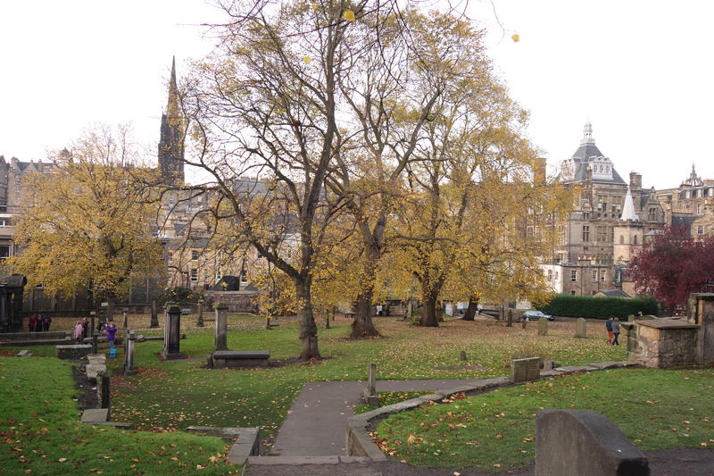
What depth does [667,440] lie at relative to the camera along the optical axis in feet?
24.8

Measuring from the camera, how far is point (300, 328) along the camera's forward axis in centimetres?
1859

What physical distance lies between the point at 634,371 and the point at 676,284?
34048 millimetres

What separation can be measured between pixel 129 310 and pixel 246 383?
28.3 meters

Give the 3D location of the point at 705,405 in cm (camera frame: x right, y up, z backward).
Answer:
(678, -326, -929)

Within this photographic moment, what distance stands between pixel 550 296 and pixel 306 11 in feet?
72.4

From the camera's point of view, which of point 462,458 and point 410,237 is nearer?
point 462,458

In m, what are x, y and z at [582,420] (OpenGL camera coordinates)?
(1.76, -1.42, -3.73)

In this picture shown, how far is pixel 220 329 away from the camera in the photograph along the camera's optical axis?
21.0m

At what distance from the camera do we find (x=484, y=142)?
2912cm

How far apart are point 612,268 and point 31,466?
71.0m

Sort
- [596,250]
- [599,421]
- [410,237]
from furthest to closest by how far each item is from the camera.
[596,250] > [410,237] > [599,421]

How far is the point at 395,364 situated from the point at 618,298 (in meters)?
39.7

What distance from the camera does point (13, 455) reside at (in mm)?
6551

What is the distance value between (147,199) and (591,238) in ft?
228

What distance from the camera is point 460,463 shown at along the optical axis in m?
7.02

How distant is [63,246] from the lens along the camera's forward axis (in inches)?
1163

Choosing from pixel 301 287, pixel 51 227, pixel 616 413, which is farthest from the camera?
pixel 51 227

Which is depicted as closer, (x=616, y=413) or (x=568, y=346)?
(x=616, y=413)

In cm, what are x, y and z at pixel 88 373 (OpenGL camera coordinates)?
(-729, -369, -1298)

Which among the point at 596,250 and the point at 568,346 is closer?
the point at 568,346

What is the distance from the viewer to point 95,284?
34219 mm

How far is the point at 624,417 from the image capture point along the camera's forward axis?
870 centimetres
